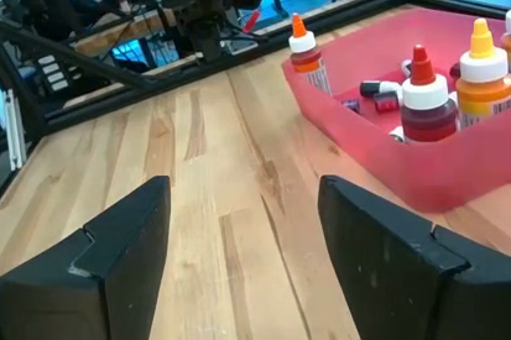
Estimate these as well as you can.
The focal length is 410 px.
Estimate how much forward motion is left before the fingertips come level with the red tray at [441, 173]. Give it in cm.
14.7 centimeters

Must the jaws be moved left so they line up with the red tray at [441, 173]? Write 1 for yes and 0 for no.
0

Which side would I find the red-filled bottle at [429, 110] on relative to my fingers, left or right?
Right

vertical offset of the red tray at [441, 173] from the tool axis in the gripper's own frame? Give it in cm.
6.5 centimeters down

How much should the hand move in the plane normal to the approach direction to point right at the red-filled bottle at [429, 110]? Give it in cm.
13.6 centimeters right and 2.8 centimeters down

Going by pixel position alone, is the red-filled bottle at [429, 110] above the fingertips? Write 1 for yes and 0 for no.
1

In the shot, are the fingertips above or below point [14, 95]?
Below

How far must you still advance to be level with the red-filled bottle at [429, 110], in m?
0.168 meters

